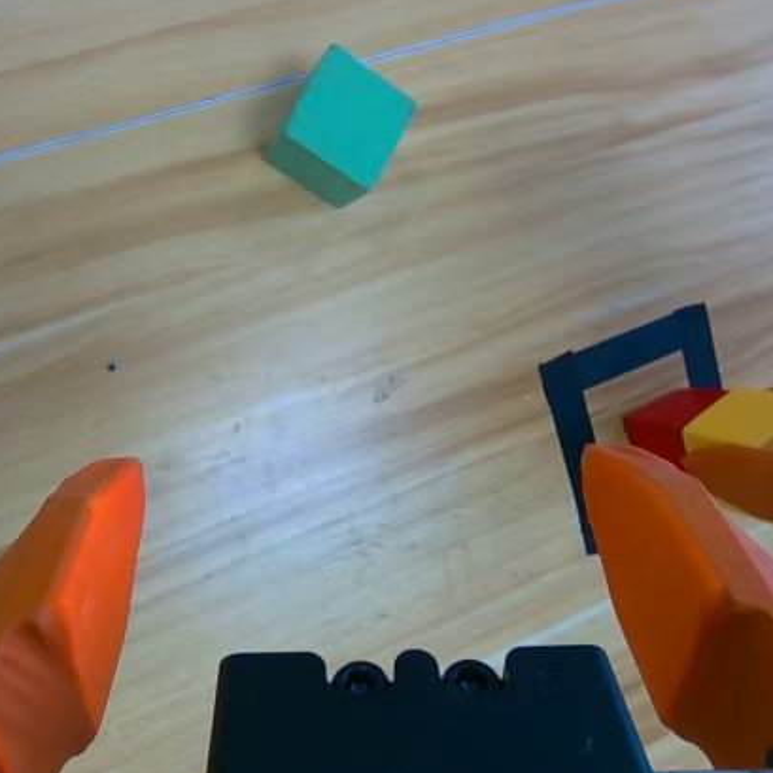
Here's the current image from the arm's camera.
If this photo were flipped top-to-bottom, which side of the green cube at x=335, y=144 would the yellow cube at x=772, y=422 be on: left or right?
Answer: right
To guard the yellow cube at x=772, y=422 against a sideways collision with the green cube at x=335, y=144, on which side of the yellow cube at x=772, y=422 should a bumper go, right or left?
Answer: left
